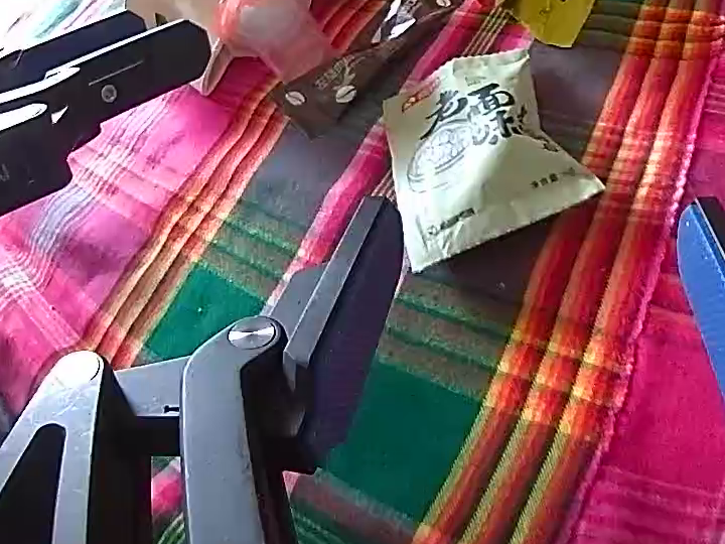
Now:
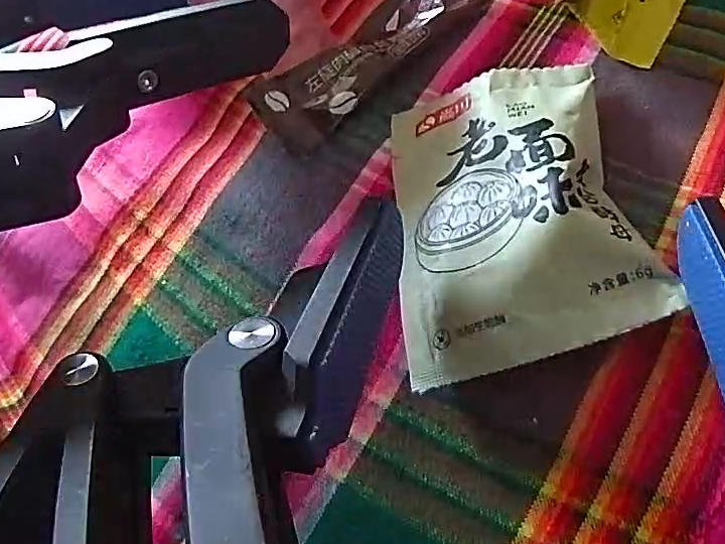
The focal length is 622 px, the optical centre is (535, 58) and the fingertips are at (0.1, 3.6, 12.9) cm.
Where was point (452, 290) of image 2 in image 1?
[436, 199]
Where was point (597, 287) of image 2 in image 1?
[536, 184]
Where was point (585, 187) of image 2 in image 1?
[524, 124]
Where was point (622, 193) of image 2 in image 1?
[554, 131]
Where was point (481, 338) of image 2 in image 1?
[459, 227]
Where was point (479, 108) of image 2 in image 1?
[446, 84]
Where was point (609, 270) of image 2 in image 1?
[544, 172]
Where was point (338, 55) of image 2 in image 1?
[338, 62]
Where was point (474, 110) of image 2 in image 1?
[443, 86]
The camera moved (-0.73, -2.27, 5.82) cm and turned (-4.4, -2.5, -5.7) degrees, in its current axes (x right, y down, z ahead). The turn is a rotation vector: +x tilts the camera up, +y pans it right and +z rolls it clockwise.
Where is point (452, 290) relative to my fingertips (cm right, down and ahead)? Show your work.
Same point in image 1: (436, 199)
Lens distortion: small
With the camera's turn undone = (436, 199) rotated by (4.4, 2.5, 5.7) degrees = (454, 140)
Disparity in y = 140 − 290 = -150 px
Pixels from centre = 140 − 58 = 82 px
Depth = (focal length × move down − pixels from centre × move ahead) ÷ disparity = (622 × (-2.27) − 82 × 5.82) ÷ (-150) = (-1411.94 − 477.24) ÷ (-150) = -1889.18 ÷ (-150) = 12.6 cm
Right of the camera ≈ -1.8 cm
Down from the camera ≈ 5.0 cm
Offset = (right, down, depth) − fingertips = (-1.8, 5.0, 12.6) − (0.1, 3.6, 12.9) = (-1.9, 1.4, -0.3) cm
Would closing now pinch that exact spot? maybe
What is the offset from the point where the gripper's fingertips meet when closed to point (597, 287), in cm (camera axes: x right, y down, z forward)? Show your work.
Same point in image 1: (536, 184)
Lens distortion: small
With the camera's turn undone = (536, 184) rotated by (4.4, 2.5, 5.7) degrees = (553, 136)
Disparity in y = 136 − 287 = -151 px
Pixels from centre = 136 − 58 = 78 px
Depth = (focal length × move down − pixels from centre × move ahead) ÷ disparity = (622 × (-2.27) − 78 × 5.82) ÷ (-151) = (-1411.94 − 453.96) ÷ (-151) = -1865.9 ÷ (-151) = 12.4 cm
Right of the camera ≈ 1.3 cm
Down from the camera ≈ 4.8 cm
Offset = (right, down, depth) − fingertips = (1.3, 4.8, 12.4) − (0.1, 3.6, 12.9) = (1.2, 1.2, -0.5) cm
Would closing now pinch that exact spot? yes
